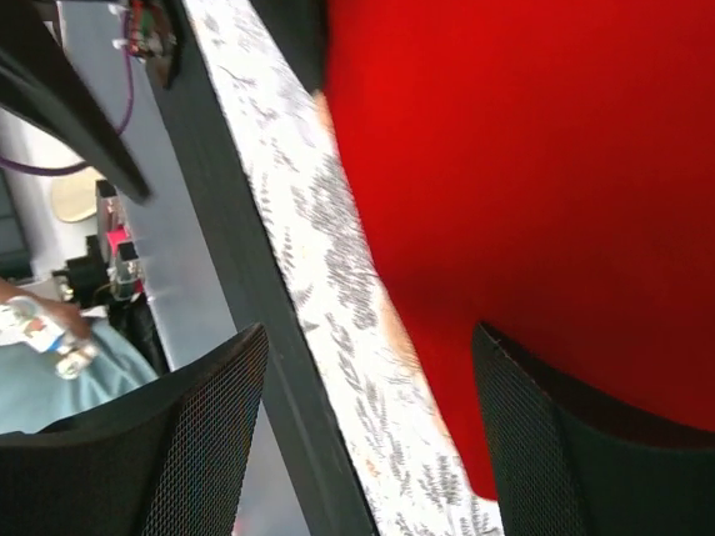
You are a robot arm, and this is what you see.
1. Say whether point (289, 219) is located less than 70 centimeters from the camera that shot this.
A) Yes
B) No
A
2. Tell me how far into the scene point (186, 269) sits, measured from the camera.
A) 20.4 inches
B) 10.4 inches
A
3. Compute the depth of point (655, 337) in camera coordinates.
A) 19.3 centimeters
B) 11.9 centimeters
B
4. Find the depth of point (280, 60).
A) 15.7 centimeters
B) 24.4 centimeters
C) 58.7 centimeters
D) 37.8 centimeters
B
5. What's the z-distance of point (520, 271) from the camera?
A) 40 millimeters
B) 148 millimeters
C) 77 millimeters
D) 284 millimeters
B
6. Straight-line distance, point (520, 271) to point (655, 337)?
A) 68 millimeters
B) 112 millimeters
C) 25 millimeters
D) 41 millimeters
D
